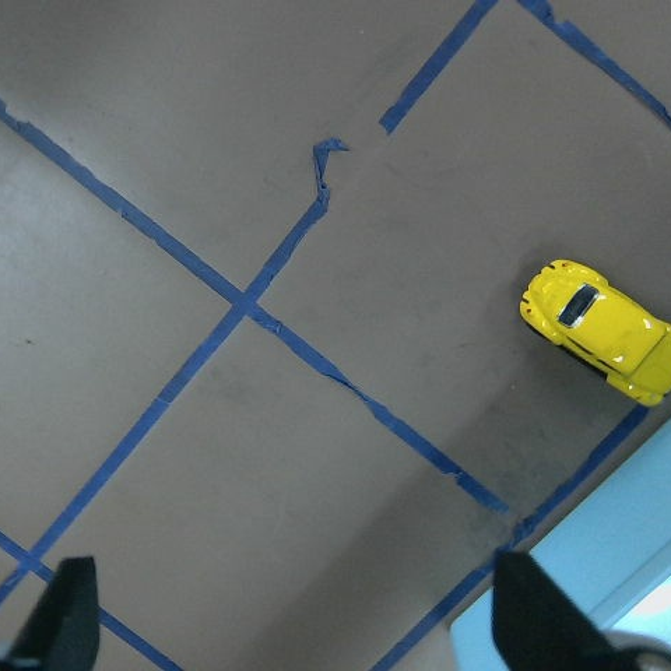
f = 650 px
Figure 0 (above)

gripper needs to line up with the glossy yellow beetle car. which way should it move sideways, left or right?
right
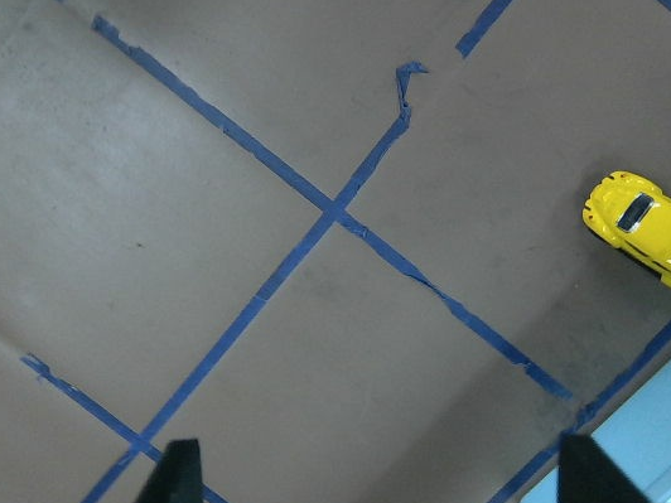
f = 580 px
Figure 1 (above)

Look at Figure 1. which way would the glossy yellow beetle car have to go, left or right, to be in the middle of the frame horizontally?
left
